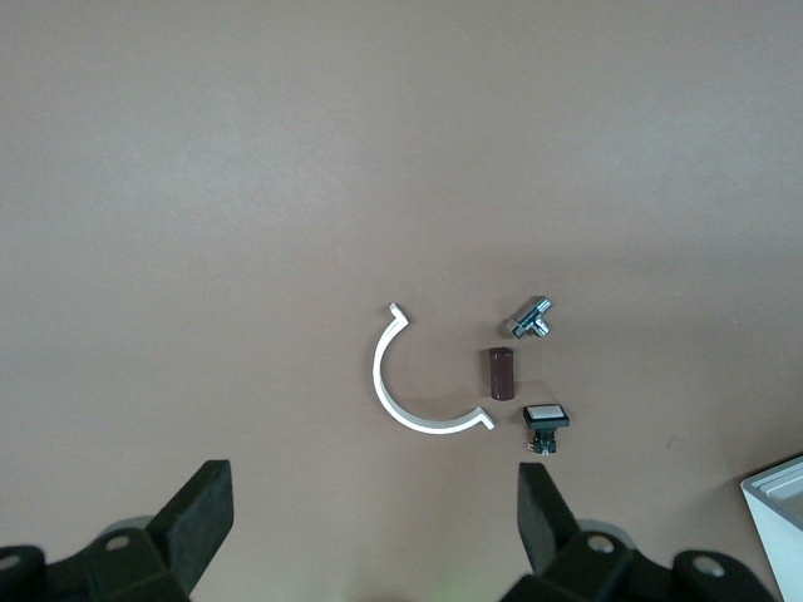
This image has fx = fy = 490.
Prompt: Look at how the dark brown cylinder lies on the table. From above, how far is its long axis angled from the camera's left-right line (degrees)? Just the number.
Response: 88

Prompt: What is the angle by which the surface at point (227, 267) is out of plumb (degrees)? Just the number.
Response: 90

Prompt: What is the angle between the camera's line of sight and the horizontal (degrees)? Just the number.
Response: 80

